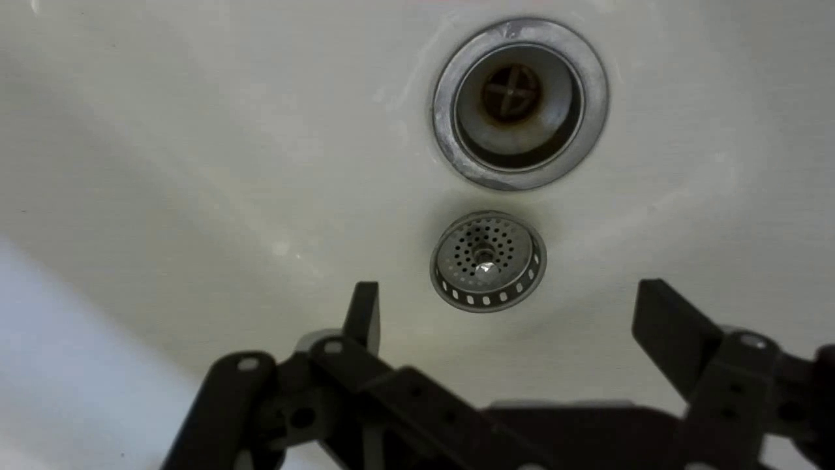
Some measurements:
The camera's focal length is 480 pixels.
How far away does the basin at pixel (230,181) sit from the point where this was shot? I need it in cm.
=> 34.4 centimetres, roughly.
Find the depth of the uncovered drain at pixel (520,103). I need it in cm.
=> I'd say 32.0 centimetres.
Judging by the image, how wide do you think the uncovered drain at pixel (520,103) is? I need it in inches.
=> I'd say 4.4 inches.
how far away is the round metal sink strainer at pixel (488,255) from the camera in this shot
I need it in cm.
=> About 35.4 centimetres.
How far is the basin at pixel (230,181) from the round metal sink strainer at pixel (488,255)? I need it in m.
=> About 0.194 metres apart.
